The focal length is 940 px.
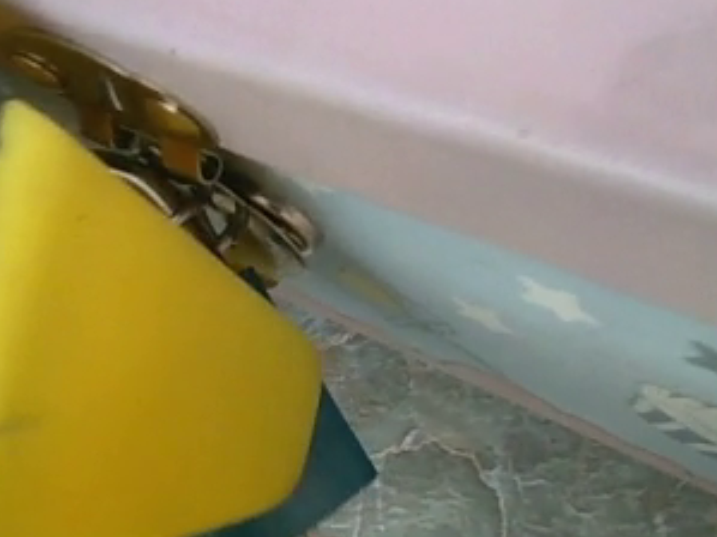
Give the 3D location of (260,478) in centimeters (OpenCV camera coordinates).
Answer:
(-0.9, 2.0, 8.8)

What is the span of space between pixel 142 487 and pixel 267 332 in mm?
19

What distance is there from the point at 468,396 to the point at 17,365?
10.8 centimetres

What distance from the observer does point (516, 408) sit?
15.5 centimetres

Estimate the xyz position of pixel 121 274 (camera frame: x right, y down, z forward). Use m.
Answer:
(-0.017, 0.000, 0.066)

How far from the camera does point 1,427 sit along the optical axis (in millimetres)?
58

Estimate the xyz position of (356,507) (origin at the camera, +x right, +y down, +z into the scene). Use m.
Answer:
(0.000, 0.041, 0.161)

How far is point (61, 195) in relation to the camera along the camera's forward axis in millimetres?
61

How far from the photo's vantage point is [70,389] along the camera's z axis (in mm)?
63

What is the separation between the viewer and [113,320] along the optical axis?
6.7 centimetres

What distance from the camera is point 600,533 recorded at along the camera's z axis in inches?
5.75

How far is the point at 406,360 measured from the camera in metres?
0.164

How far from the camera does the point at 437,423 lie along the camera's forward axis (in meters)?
0.159

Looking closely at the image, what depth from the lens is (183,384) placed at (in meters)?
0.075
